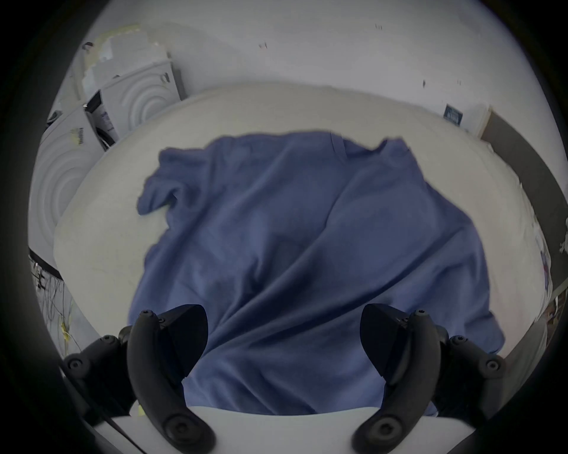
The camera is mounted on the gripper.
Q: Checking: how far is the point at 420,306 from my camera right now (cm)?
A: Maybe 11.6 cm.
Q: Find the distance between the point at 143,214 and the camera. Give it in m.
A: About 0.186 m from the camera.
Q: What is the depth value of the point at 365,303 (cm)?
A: Depth: 12.7 cm.
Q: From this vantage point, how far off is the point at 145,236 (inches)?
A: 6.6 in or so.
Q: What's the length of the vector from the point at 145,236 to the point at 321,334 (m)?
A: I get 0.230 m.
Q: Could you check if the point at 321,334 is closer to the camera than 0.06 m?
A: No.
